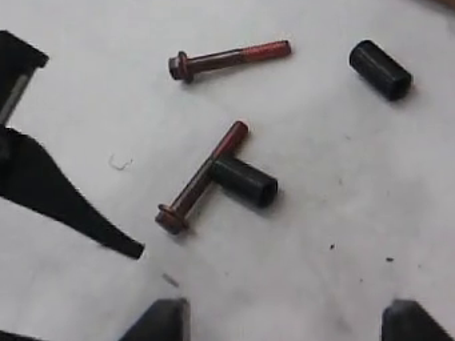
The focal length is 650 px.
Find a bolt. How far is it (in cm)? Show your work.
Position in the image: (184, 65)
Edge pixels: (168, 69), (289, 54)
Apparent span = sqrt((289 - 168)^2 + (69 - 54)^2) = 122 px
Physical span ≈ 7.4 cm
Depth = focal length * physical span / apparent span = 650 * 7.4 / 122 = 39.4 cm
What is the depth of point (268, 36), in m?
0.40
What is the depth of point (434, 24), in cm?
36.8
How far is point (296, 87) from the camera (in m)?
0.38
